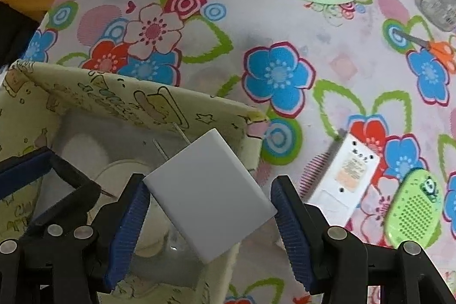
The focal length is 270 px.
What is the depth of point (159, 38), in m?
0.288
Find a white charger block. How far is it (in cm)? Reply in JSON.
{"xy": [204, 189], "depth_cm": 10.6}
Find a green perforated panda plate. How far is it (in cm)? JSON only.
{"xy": [413, 216], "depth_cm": 20.4}
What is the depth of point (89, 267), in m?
0.063
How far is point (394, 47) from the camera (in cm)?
27.8
